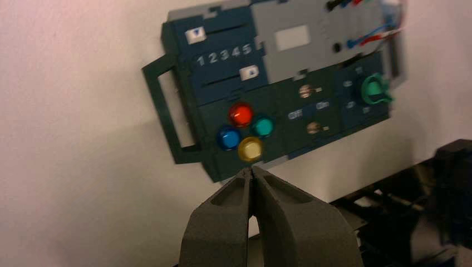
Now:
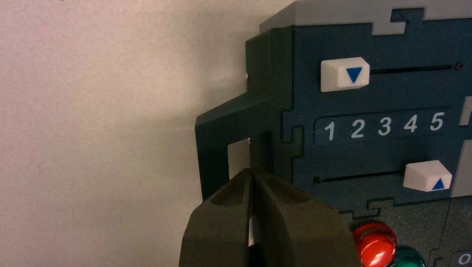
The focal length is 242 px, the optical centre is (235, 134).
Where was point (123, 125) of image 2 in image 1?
[105, 92]
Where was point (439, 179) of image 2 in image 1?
[251, 70]
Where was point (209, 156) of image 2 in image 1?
[151, 81]
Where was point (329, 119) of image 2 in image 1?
[198, 56]
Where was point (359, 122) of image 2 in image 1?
[211, 55]
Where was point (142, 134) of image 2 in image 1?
[116, 95]
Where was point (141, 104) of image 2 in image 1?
[112, 79]
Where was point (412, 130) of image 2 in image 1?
[236, 55]
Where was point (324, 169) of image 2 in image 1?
[204, 79]
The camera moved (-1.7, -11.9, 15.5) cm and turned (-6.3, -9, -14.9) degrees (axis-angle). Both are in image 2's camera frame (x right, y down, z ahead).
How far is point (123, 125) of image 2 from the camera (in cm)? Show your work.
In image 1: (105, 92)
Lens distortion: small
Corrected for the turn = (105, 92) rotated by (6.3, 9, 14.9) degrees = (165, 41)
Disparity in y = 41 - 125 = -84 px
Pixels from centre = 41 - 134 = -93 px
Depth = (focal length × move down - pixels from centre × move ahead) / disparity = (242 × (-11.9) - (-93) × 15.5) / (-84) = (-2879.8 - (-1441.5)) / (-84) = -1438.3 / (-84) = 17.1 cm
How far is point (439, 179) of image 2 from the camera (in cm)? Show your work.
In image 1: (251, 70)
Lens distortion: small
Corrected for the turn = (251, 70) rotated by (6.3, 9, 14.9) degrees = (312, 50)
Disparity in y = 50 - 179 = -129 px
Pixels from centre = 50 - 134 = -84 px
Depth = (focal length × move down - pixels from centre × move ahead) / disparity = (242 × (-11.9) - (-84) × 15.5) / (-129) = (-2879.8 - (-1302)) / (-129) = -1577.8 / (-129) = 12.2 cm
